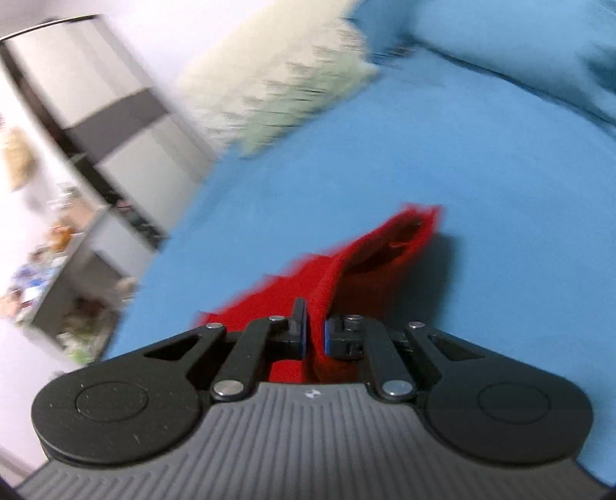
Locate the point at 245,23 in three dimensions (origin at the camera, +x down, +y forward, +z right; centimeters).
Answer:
(-113.0, 110.3, -34.1)

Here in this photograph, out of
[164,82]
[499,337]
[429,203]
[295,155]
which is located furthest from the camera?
[164,82]

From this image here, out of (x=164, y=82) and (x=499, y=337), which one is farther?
(x=164, y=82)

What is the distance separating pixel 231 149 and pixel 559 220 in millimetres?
1507

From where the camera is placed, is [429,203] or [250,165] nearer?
[429,203]

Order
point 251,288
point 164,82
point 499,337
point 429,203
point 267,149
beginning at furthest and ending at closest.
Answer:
point 164,82 > point 267,149 > point 251,288 > point 429,203 > point 499,337

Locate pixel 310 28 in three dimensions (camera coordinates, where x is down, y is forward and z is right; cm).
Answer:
(-104.9, 109.5, -0.7)

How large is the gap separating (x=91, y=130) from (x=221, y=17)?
934mm

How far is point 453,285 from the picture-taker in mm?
254

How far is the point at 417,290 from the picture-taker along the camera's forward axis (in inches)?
10.90

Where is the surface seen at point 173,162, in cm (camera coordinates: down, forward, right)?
(-49.1, 150.7, -82.2)

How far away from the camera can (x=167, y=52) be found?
130.5 cm

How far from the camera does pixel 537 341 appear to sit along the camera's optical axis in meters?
0.166

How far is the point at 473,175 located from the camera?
331 mm

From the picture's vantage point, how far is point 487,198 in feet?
0.966

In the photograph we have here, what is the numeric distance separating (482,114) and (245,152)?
36.44 inches

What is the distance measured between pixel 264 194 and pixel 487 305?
0.613m

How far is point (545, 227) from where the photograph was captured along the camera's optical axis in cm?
21.8

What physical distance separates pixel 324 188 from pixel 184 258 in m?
0.458

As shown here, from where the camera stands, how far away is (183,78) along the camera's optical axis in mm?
1301

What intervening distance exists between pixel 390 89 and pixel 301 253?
64.4cm

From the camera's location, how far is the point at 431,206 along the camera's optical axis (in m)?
0.346
